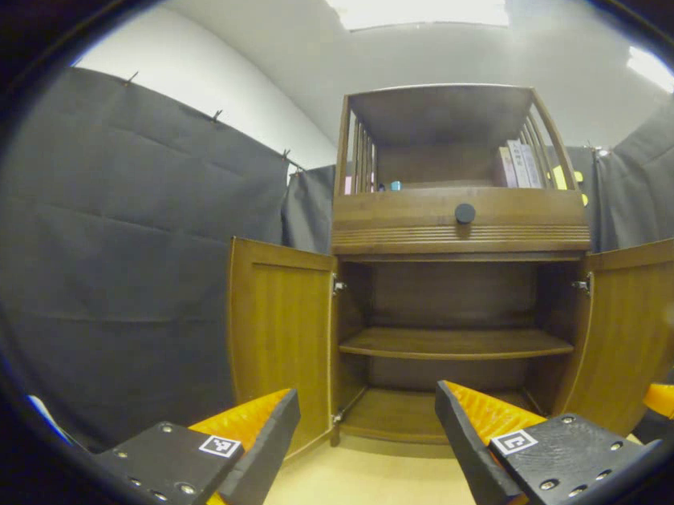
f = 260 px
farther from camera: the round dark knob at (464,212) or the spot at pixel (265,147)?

spot at pixel (265,147)

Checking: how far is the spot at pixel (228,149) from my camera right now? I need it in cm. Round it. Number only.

134

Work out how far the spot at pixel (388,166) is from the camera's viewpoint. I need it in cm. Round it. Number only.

80

